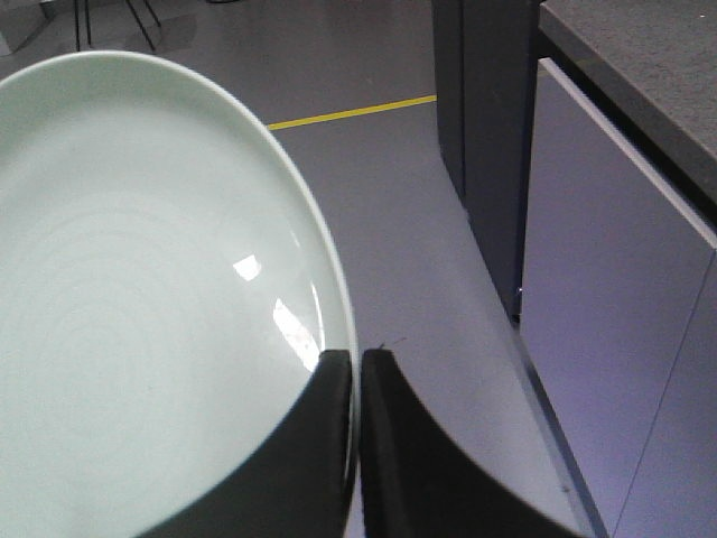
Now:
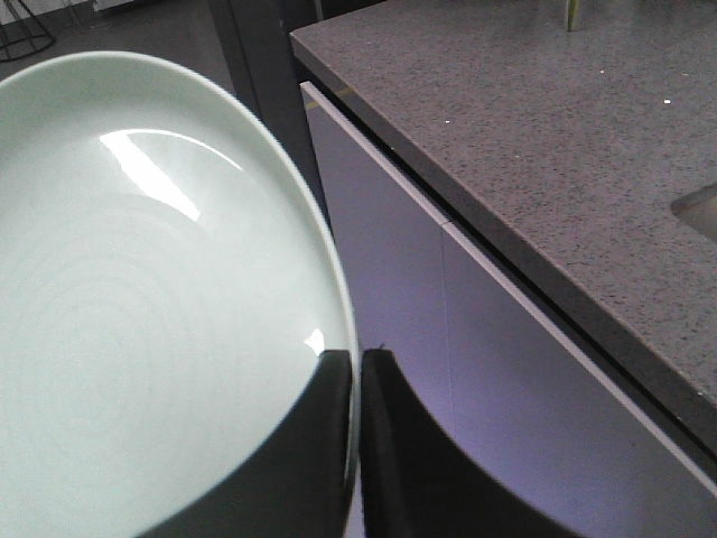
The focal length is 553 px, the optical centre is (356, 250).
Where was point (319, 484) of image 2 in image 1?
on the gripper
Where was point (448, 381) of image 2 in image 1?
[653, 417]
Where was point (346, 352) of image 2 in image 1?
on the gripper
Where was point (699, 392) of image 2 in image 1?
out of view
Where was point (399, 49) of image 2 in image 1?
[677, 35]
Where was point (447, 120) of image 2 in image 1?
out of view
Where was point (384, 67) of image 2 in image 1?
[659, 53]
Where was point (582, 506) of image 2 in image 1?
out of view
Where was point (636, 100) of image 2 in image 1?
out of view
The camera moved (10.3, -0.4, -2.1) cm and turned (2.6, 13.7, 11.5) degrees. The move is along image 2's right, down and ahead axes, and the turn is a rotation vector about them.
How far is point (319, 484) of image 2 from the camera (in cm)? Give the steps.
Same point in image 1: it moves with the camera, so can't triangulate
Estimated depth ~ 6.9 cm
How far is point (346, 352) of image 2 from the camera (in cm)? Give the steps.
Same point in image 1: it moves with the camera, so can't triangulate
Estimated depth ~ 11.4 cm
